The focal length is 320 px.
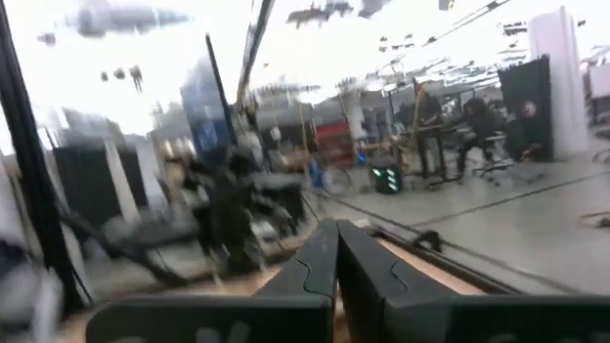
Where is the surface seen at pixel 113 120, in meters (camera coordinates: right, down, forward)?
(-2.243, -0.596, 3.711)

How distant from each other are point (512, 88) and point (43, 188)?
16.973ft

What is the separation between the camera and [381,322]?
0.200 feet

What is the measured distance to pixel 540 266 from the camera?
7.333ft

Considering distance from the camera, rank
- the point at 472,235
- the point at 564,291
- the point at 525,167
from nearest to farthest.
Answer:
the point at 564,291 < the point at 472,235 < the point at 525,167

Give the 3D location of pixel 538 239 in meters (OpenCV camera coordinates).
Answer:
(1.950, 0.572, 2.620)

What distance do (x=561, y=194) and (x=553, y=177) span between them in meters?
0.79

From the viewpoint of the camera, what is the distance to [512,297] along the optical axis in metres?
0.04

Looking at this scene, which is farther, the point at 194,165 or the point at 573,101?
the point at 573,101

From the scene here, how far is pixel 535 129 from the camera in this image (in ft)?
14.21

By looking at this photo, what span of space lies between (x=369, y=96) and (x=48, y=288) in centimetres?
469.3

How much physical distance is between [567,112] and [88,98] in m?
5.96

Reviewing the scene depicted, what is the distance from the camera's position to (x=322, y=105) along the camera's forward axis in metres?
4.82

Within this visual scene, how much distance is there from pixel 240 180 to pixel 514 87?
494.5 cm

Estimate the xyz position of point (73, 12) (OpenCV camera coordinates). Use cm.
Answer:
(-253.6, -174.8, 347.4)

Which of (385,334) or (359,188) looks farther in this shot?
(359,188)

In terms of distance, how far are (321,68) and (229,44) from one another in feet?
4.61

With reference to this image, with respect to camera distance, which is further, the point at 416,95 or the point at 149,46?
the point at 416,95

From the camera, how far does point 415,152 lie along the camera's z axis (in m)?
4.89

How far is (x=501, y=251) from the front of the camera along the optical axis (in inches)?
101.16

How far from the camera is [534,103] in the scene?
428.7 centimetres

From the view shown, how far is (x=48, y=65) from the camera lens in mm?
3456

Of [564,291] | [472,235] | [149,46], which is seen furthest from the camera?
[149,46]
